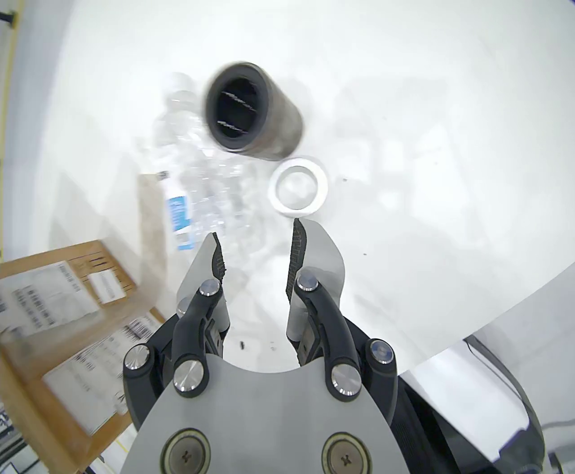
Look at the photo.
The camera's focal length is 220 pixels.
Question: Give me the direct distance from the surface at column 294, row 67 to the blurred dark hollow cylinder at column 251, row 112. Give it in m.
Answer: 0.069 m

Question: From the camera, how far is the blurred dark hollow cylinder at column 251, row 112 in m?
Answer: 0.150 m

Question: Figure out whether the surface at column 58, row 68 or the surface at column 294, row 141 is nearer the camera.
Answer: the surface at column 294, row 141

